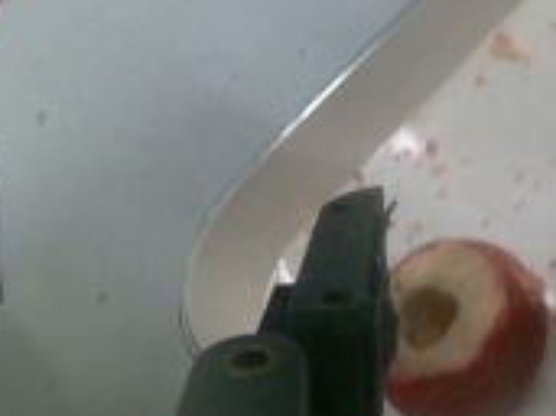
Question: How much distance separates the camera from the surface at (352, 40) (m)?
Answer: 0.194 metres

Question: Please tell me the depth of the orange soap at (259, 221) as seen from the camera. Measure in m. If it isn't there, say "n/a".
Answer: n/a

